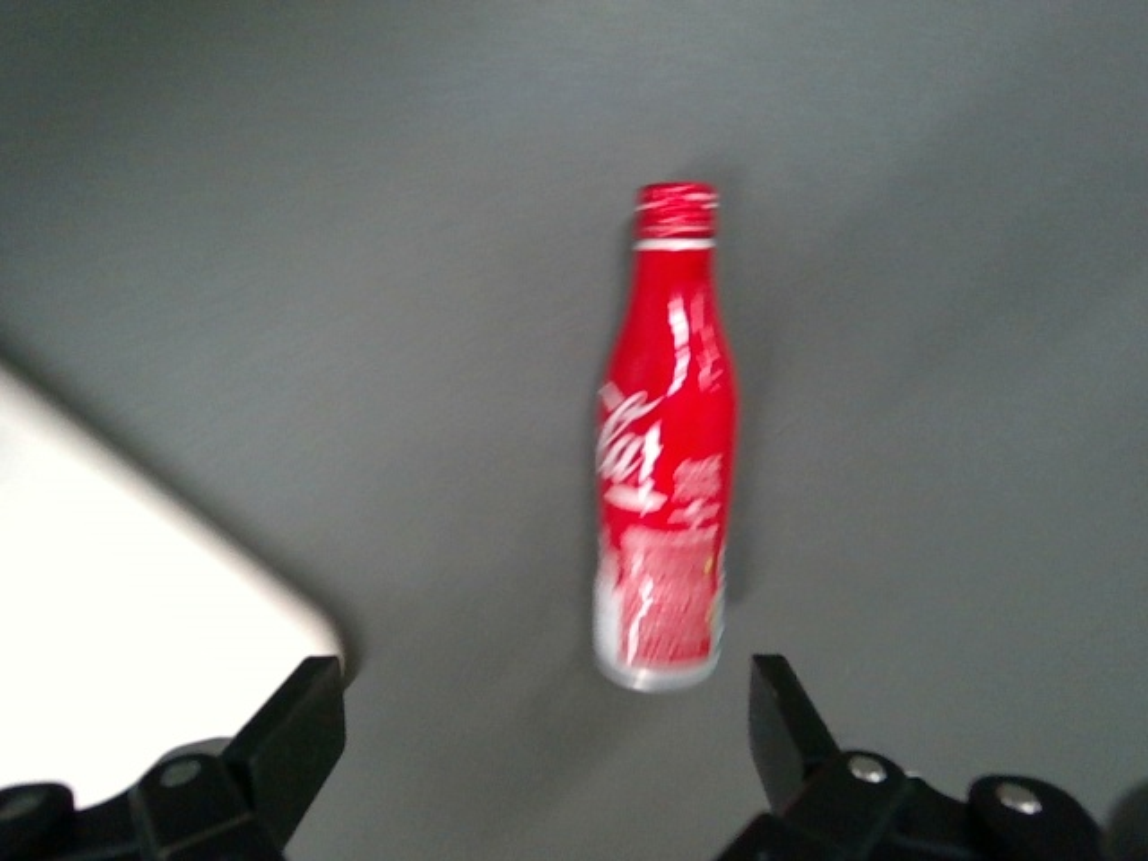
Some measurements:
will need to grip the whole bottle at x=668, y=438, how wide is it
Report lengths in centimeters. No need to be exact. Around 5 cm
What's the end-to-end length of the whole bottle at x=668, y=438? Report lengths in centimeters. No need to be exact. Around 18 cm
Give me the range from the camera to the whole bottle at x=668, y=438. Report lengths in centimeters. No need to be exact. Around 23 cm
